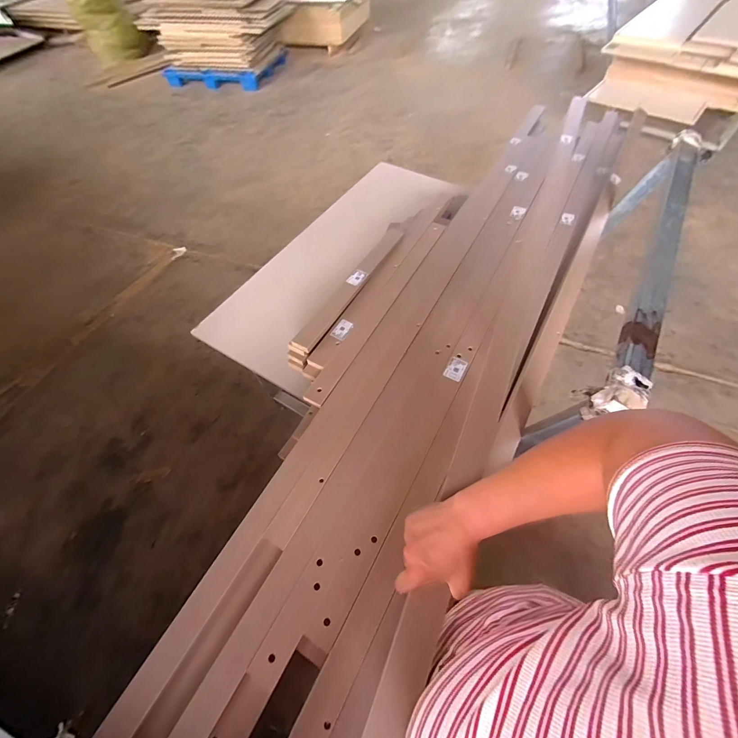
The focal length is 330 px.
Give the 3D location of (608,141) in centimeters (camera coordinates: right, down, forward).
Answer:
(113.5, -107.5, 157.0)

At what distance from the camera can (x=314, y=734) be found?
0.48 m

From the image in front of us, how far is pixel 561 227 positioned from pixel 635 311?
0.70 metres

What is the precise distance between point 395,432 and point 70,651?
5.112 feet

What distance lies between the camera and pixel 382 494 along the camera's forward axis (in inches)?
25.72

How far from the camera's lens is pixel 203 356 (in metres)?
1.91

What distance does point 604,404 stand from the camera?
50.1cm

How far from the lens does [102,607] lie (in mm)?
1328

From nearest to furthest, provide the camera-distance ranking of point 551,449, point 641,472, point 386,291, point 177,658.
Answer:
point 641,472, point 551,449, point 177,658, point 386,291

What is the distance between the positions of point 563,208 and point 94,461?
2.35 meters

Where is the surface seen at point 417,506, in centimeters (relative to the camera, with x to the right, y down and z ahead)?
(9.5, 26.8, 64.6)

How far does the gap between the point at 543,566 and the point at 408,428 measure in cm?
99.3

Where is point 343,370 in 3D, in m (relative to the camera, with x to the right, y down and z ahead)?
(-0.062, 0.004, 0.823)

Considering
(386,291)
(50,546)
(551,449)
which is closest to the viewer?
(551,449)

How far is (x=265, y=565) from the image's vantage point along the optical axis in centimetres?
59.8

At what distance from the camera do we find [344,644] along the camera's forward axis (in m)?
0.54

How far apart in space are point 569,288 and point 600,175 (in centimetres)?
84.4

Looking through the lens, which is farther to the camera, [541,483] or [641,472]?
[541,483]

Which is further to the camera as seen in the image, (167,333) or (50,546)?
(167,333)

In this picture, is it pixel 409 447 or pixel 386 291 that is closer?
pixel 409 447

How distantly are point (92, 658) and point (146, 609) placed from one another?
19.2 cm

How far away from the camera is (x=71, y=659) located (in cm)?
121.6

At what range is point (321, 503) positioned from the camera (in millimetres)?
647
